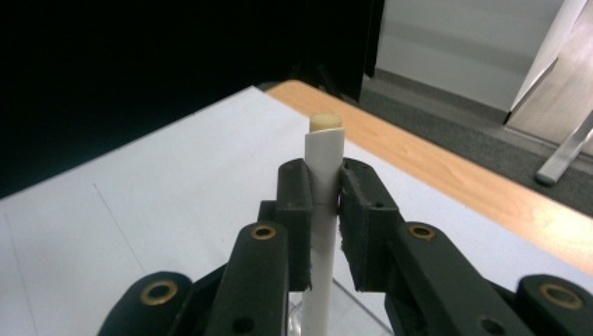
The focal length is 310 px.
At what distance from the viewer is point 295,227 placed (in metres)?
0.076

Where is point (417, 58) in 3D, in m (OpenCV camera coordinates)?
(0.630, -0.567, 1.569)

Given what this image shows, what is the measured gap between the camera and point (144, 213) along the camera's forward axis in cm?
35.3

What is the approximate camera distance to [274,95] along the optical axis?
1.865 ft

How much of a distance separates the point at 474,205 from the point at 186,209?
0.344m

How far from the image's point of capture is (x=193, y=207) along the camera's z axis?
0.357 metres

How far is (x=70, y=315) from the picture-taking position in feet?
0.890

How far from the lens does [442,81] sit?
1544 millimetres

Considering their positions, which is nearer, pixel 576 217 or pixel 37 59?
pixel 576 217

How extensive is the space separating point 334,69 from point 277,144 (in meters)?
0.963

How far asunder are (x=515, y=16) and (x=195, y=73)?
4.154ft

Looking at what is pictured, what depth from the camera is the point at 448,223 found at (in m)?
0.324

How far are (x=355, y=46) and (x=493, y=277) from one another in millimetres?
1081

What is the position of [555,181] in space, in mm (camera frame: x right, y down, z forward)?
(1004, 53, 1165)

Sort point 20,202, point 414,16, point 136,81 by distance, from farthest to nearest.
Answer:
point 414,16, point 136,81, point 20,202

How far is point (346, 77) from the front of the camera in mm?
1299

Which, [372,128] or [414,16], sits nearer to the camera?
[372,128]
